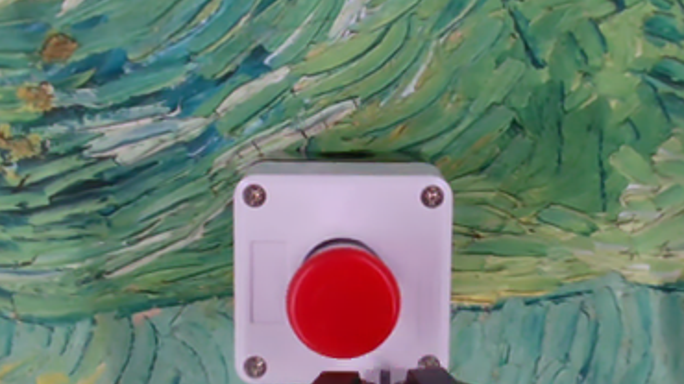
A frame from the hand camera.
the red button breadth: 29 millimetres
